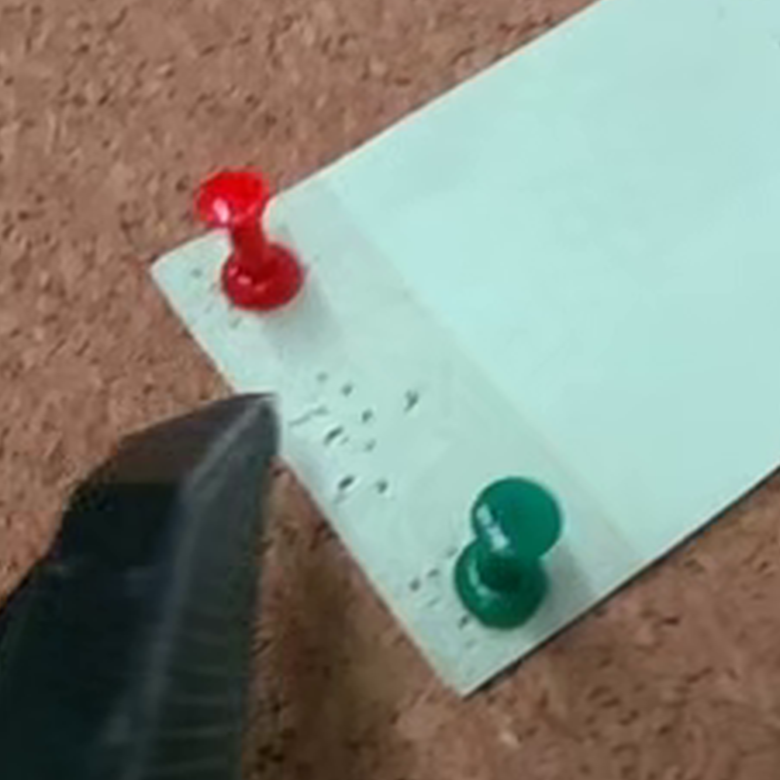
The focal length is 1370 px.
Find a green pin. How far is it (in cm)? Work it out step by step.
Position in the image: (509, 547)
Edge pixels: (486, 627), (529, 481)
Apparent size = √((529 − 486)² + (627 − 481)²) = 152 px
True size ≈ 1.2 cm
Depth = focal length × true size ÷ apparent size = 1370 × 1.2 ÷ 152 = 10.8 cm
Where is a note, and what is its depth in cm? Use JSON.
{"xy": [674, 260], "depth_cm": 13.0}
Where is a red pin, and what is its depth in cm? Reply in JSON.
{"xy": [243, 239], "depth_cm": 12.2}
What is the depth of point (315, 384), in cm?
12.2
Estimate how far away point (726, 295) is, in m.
0.13
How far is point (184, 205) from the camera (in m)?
0.13
